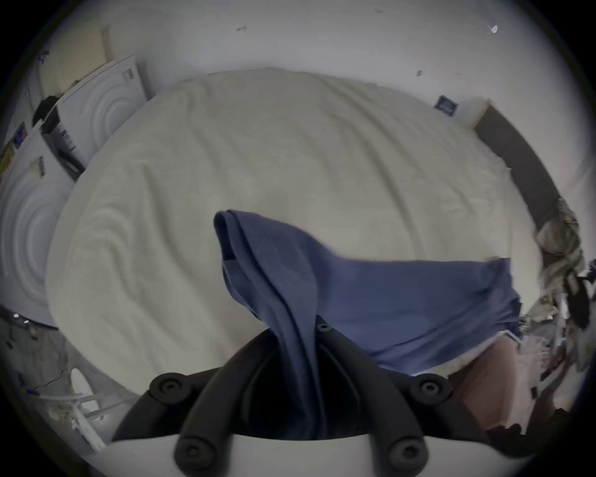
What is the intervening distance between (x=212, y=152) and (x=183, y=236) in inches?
6.77

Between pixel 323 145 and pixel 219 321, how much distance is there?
34.0 centimetres

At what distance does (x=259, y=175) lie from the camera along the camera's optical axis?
0.27 metres

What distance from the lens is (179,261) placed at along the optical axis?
0.20m

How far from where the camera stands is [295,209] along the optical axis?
0.25 metres

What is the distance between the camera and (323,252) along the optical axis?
0.23 meters

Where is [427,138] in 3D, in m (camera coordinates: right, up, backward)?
(0.421, 0.328, -0.412)

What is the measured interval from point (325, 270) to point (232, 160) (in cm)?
24.1

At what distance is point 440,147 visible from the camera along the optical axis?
405 mm

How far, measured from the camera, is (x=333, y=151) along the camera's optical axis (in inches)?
12.08

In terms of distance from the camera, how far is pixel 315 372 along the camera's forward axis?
7.2cm

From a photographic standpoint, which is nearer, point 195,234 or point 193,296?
point 193,296

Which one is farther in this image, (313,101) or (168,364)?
(313,101)

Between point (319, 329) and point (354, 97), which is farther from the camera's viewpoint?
point (354, 97)

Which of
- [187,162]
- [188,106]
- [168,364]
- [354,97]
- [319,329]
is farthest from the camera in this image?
[354,97]

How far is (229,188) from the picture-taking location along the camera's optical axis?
25.5cm

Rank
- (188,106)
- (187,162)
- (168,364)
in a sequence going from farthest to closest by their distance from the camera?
(188,106) > (187,162) > (168,364)

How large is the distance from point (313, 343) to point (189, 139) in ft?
1.39

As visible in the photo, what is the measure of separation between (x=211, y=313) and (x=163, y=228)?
0.490 ft

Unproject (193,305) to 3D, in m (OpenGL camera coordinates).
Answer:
(-0.131, -0.083, -0.185)

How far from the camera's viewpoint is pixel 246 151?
0.949 ft

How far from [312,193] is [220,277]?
0.18 meters

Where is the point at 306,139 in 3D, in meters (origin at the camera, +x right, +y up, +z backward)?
(0.015, 0.198, -0.316)
